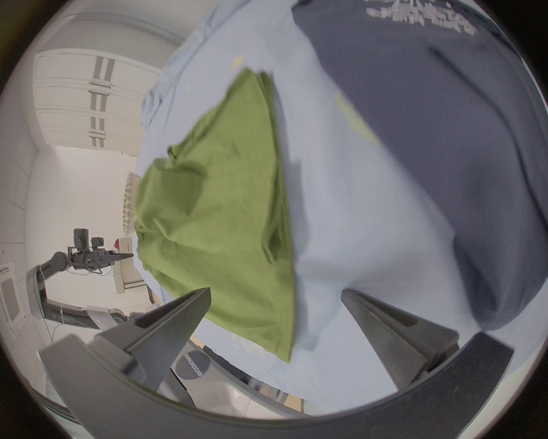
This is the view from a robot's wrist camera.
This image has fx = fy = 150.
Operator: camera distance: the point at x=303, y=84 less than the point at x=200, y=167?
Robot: yes
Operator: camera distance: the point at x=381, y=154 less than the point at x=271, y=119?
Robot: yes
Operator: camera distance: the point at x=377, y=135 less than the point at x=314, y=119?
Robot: yes
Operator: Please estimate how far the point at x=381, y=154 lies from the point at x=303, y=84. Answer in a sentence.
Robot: I'd say 8.5cm.
